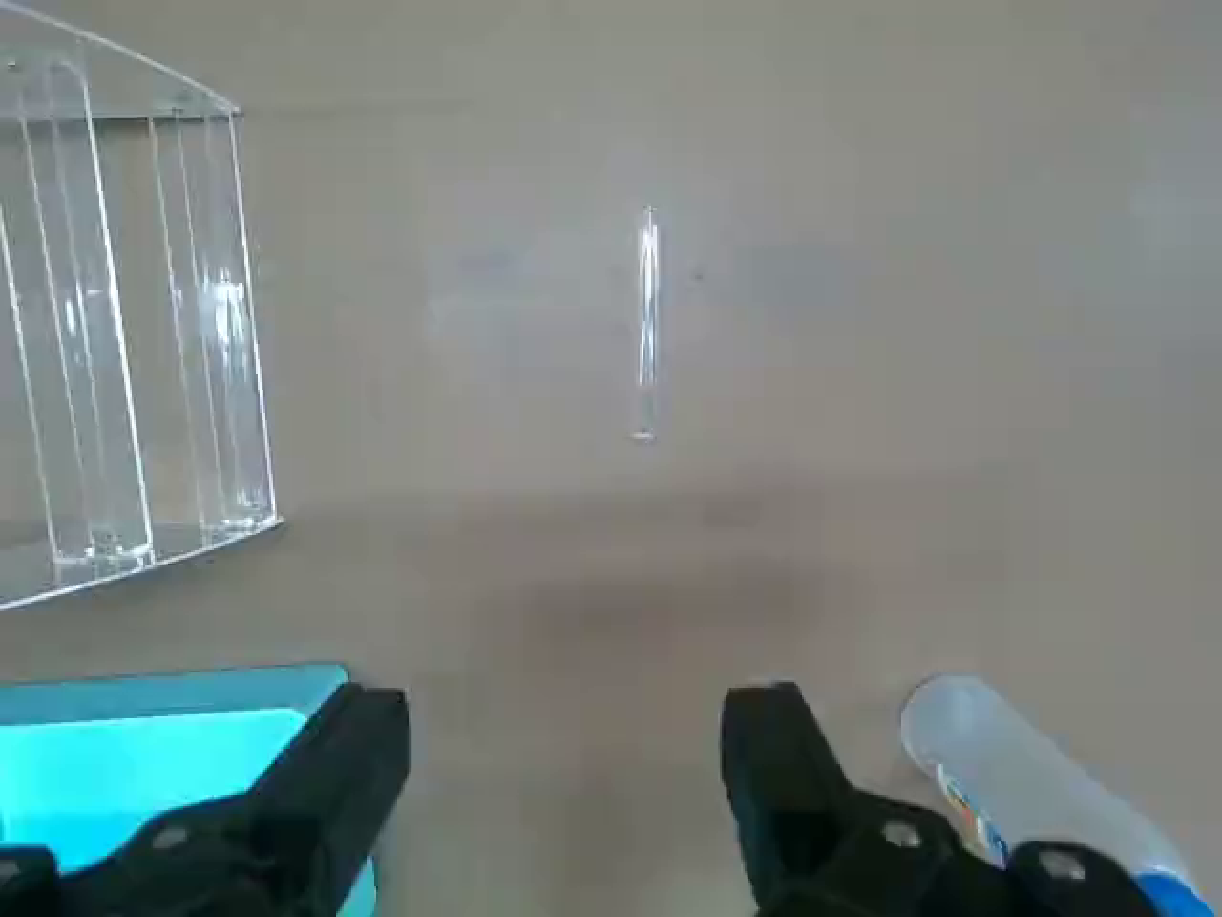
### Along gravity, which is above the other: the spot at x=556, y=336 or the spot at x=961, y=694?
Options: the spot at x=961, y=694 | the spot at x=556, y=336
the spot at x=961, y=694

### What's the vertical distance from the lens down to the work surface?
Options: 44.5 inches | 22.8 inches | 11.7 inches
22.8 inches

